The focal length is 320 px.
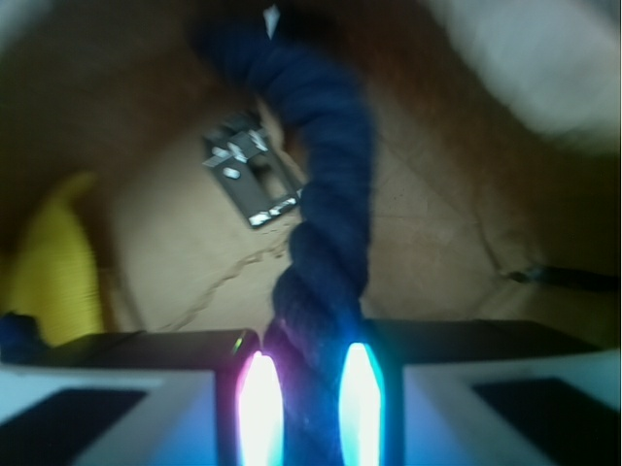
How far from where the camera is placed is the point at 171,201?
160mm

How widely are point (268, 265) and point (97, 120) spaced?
0.107 metres

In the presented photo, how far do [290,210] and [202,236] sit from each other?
4.6cm

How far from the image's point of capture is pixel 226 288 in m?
0.157

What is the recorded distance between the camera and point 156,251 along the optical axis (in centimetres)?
16.0

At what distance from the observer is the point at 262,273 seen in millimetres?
156

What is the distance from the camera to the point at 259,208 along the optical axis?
0.490ft

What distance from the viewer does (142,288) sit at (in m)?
0.160

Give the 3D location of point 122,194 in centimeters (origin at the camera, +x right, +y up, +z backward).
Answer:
(-8.7, 2.1, -15.8)

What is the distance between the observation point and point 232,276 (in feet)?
0.517

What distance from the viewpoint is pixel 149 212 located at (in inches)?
6.32

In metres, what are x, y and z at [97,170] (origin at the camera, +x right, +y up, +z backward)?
(-0.098, 0.033, -0.154)

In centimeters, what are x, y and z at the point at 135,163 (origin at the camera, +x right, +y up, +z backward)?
(-7.9, 3.6, -15.6)

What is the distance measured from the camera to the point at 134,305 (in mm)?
159
